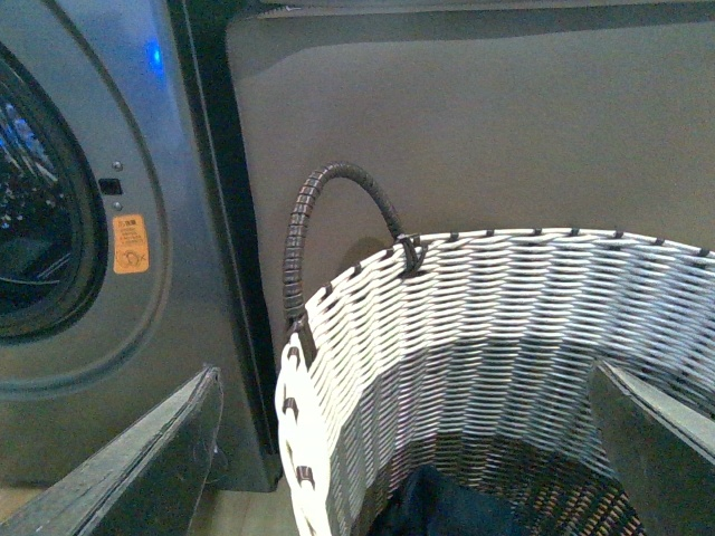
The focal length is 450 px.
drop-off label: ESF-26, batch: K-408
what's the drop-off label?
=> The drop-off label is ESF-26.
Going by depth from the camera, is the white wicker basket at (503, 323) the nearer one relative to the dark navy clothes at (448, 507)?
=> Yes
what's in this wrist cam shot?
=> A white and dark woven basket with a dark handle and some dark cloth inside, next to a grey front-loading machine with a round door, with gripper fingers at the bottom edges.
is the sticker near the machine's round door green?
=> No, the sticker there is orange.
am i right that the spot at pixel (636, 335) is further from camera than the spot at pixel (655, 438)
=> Yes
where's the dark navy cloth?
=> in the woven basket
